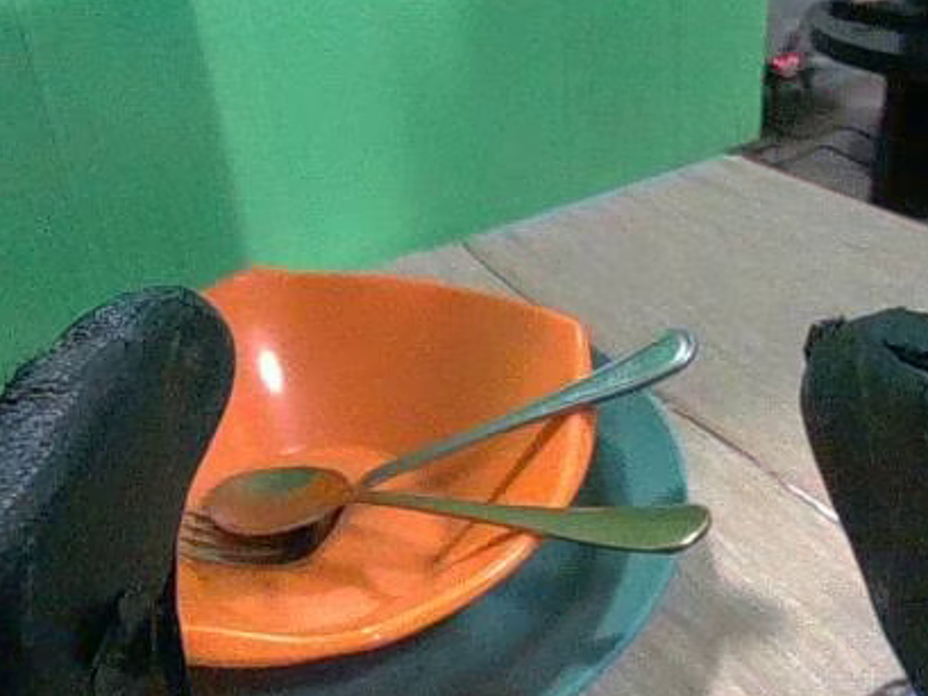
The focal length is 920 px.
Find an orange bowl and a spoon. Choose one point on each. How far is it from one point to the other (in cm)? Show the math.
Orange bowl: pixel (325, 393), depth ≈ 35.3 cm
Spoon: pixel (280, 497), depth ≈ 30.8 cm
Gap in the image plane ≈ 3.1 cm
Depth gap = 35.3 - 30.8 = 4.5 cm
Total distance = √(gap in the image plane² + depth gap²) = √(3.1² + 4.5²) = 5.5 cm
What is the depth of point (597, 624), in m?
0.252
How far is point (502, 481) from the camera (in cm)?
27.4
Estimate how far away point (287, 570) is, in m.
0.287
